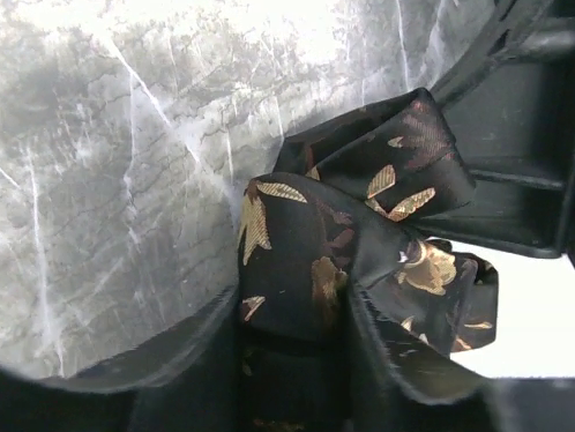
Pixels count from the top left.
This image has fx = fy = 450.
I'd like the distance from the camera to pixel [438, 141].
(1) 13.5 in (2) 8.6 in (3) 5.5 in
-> 3
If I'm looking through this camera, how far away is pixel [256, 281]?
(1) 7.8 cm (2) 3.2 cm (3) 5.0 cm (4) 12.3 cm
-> 4
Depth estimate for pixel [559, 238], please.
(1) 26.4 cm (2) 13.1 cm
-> 2
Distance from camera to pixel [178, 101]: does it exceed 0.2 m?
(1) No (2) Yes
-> 1
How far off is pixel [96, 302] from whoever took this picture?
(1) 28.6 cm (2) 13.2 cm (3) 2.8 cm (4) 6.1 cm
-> 2
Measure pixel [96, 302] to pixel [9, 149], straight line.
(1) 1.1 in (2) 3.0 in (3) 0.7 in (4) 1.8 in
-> 4
